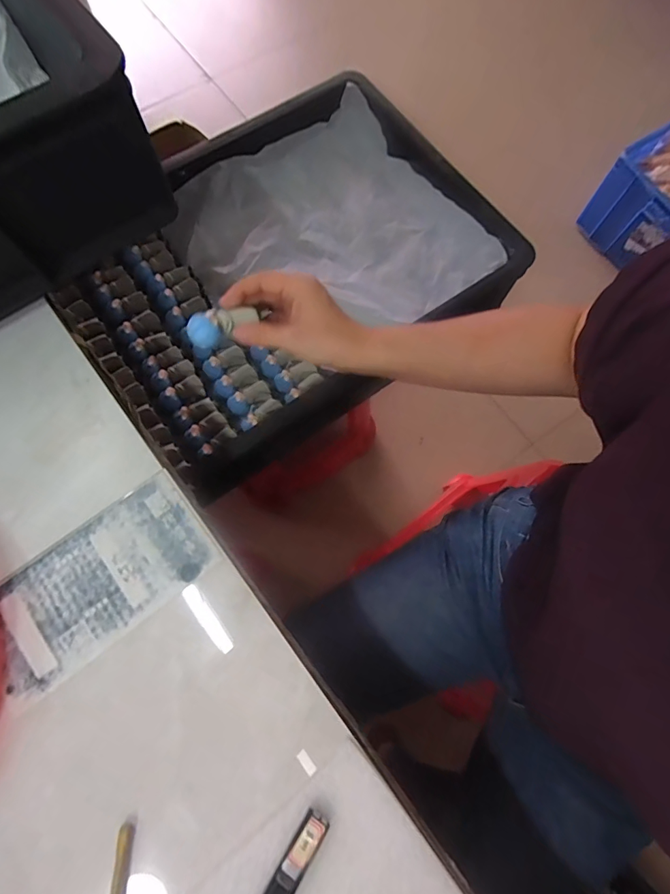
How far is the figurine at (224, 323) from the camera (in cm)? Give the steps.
Edge pixels: (194, 348), (255, 308)
Physical span ≈ 6.1 cm
Span in pixels = √((255 − 194)² + (348 − 308)²) = 73 px
Focal length ≈ 430 px
Distance = focal length × physical span ÷ span in pixels = 430 × 6.1 ÷ 73 = 35.9 cm
